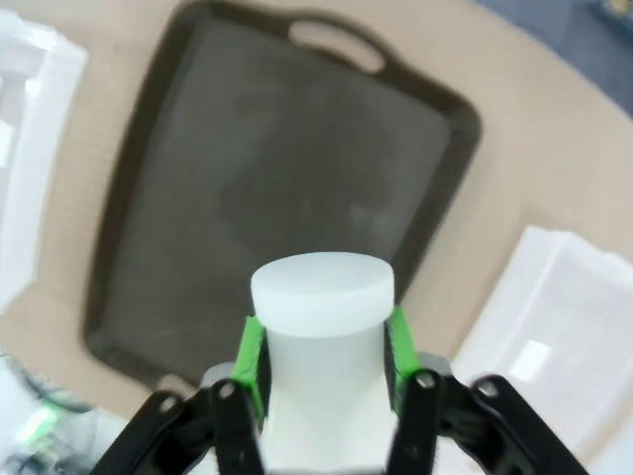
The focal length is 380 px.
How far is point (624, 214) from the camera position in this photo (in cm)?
33.5

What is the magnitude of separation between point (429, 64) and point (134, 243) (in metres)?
0.326

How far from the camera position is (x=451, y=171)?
0.311 metres

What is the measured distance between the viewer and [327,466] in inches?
5.27

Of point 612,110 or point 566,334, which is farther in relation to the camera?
point 566,334

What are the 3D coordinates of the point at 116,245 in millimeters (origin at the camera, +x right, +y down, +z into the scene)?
(-197, 6, 333)

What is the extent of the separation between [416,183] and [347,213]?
0.225 ft

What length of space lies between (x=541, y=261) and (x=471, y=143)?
12.2cm

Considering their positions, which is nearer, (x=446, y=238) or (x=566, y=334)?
(x=446, y=238)

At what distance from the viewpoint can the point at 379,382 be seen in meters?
0.132

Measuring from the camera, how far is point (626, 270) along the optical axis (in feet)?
0.927

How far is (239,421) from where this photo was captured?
3.62 inches

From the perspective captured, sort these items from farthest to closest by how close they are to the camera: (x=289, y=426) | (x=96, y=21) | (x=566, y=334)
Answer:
1. (x=566, y=334)
2. (x=96, y=21)
3. (x=289, y=426)

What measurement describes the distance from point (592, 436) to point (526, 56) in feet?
1.870

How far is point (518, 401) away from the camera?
0.286 feet

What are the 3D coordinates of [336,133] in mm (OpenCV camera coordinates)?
(17, -90, 317)

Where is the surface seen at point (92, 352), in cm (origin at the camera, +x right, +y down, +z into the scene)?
(-24.4, 12.2, 34.4)

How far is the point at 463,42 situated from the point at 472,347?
1.024 feet

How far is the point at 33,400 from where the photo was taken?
54.0 cm

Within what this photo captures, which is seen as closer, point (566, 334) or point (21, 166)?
point (21, 166)

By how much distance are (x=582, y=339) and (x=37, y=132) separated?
638mm

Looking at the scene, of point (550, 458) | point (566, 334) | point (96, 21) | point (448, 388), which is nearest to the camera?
point (550, 458)

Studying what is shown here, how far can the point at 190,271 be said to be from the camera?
348 millimetres
